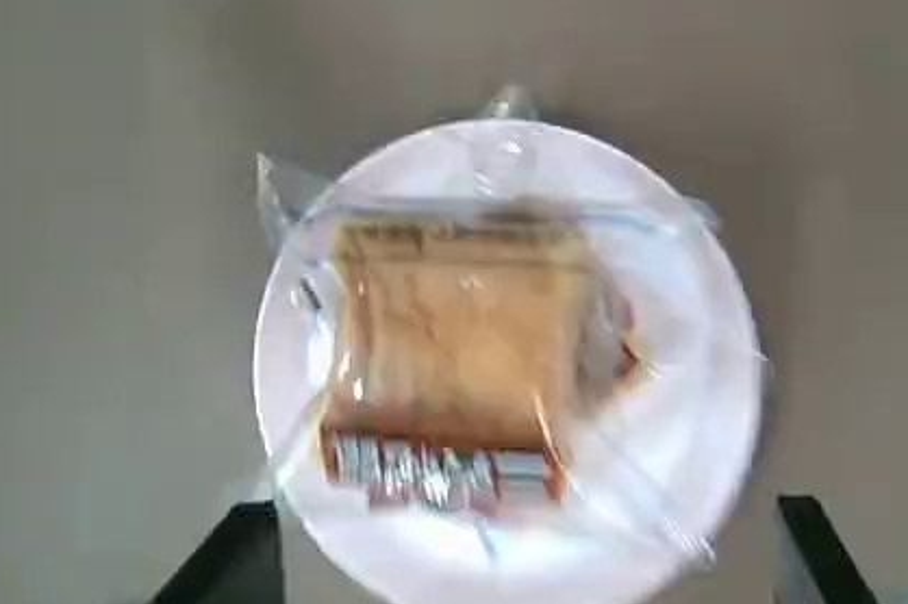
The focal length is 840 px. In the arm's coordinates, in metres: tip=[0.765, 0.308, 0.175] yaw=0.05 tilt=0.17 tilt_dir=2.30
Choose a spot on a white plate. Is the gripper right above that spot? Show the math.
White plate: pixel (541, 583)
Where the gripper would land: (571, 429)
Offset right in the image ≈ -0.024 m
Offset up in the image ≈ -0.081 m
Image right, in the arm's axes = (cos(yaw), sin(yaw)) = (cos(0.05), sin(0.05)) = (0.999, 0.050)
Image up, in the arm's axes = (-sin(yaw), cos(yaw)) = (-0.050, 0.999)
Move = offset right · image right + offset up · image up = -0.024 · (0.999, 0.050) + (-0.081) · (-0.050, 0.999) = (-0.020, -0.082) m
New position = tip + move = (0.765, 0.308) + (-0.020, -0.082) = (0.745, 0.226) m
Distance to move = √((-0.020)² + (-0.082)²) = 0.084 m
Lined up (within 0.02 m)? 0.084 ≥ 0.02, so no
